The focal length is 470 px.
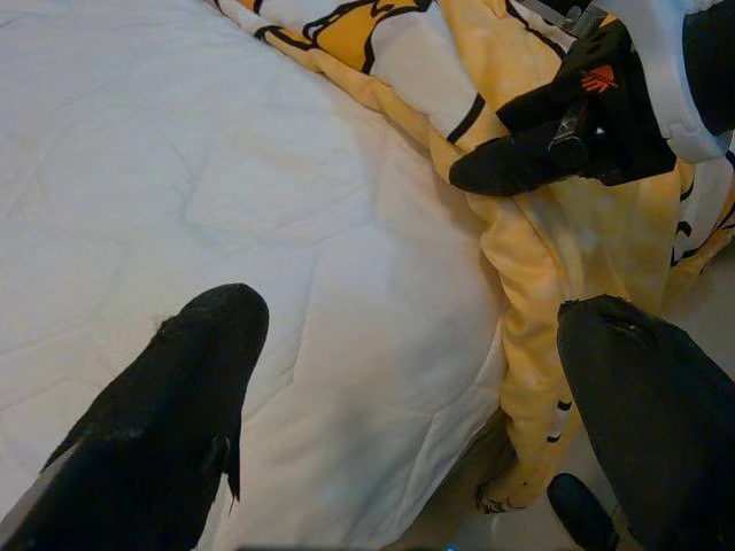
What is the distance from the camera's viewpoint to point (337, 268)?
0.272m

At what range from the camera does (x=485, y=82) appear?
0.996ft

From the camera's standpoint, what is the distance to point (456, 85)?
0.268 m

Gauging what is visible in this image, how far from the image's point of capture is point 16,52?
362 mm

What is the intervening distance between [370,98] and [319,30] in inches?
2.73

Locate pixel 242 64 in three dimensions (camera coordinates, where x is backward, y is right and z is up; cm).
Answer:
(-35.1, -9.8, 16.4)

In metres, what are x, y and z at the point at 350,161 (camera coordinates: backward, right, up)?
(-0.307, -0.014, 0.079)

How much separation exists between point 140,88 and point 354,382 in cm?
26.8

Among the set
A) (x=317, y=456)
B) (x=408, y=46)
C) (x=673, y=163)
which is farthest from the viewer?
(x=408, y=46)

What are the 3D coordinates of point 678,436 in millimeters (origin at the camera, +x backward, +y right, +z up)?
(-65, 43, -22)

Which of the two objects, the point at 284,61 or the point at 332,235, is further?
the point at 284,61

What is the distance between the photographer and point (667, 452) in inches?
2.62

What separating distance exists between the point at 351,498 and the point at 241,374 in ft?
0.683

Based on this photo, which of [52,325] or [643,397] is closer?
[643,397]

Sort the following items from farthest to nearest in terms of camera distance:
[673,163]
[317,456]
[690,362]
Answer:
[317,456] → [673,163] → [690,362]

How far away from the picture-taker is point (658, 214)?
316 mm

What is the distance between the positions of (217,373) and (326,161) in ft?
0.818

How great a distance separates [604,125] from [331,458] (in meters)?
0.208

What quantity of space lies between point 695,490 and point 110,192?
323 millimetres

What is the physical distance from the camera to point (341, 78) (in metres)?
0.333

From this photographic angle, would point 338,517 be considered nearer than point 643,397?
No

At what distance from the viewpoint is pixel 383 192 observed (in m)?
0.296

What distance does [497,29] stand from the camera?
1.099 ft
